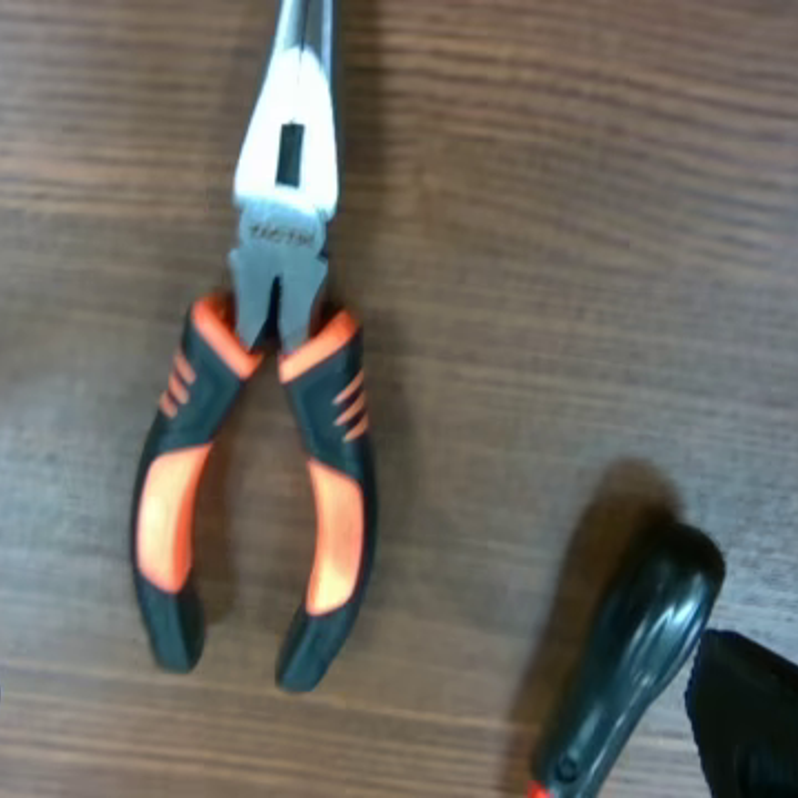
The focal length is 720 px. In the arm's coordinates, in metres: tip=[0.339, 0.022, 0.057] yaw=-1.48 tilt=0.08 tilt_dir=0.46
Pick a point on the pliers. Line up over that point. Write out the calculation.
Pliers: pixel (273, 311)
Going straight down, the gripper lands at: (347, 477)
Gap right in the image: about -0.015 m
Gap up in the image: about 0.034 m
Image right, in the arm's axes = (cos(yaw), sin(yaw)) = (cos(-1.48), sin(-1.48)) = (0.091, -0.996)
Image up, in the arm's axes = (-sin(yaw), cos(yaw)) = (0.996, 0.091)
Move = gap right * image right + gap up * image up = -0.015 * (0.091, -0.996) + 0.034 * (0.996, 0.091) = (0.032, 0.018) m
Goal = tip + move = (0.339, 0.022) + (0.032, 0.018) = (0.371, 0.040) m
Distance to move = sqrt(0.032^2 + 0.018^2) = 0.037 m
Lined up before the move (within 0.02 m)? 0.037 >= 0.02, so no
